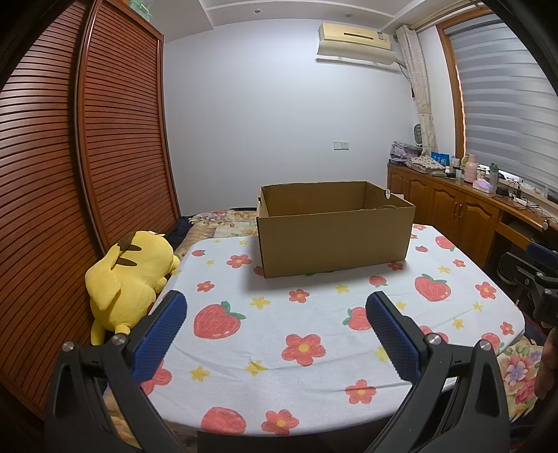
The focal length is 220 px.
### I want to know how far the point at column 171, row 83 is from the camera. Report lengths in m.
approximately 1.68 metres

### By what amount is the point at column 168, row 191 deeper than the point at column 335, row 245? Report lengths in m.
approximately 0.82 metres

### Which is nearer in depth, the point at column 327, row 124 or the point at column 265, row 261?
the point at column 265, row 261

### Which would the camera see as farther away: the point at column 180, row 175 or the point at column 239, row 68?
the point at column 180, row 175

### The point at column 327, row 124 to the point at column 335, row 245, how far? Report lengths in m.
approximately 2.03 metres

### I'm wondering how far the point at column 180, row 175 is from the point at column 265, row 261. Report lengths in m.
approximately 2.13 metres

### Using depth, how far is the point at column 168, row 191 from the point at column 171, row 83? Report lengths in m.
approximately 1.49 metres

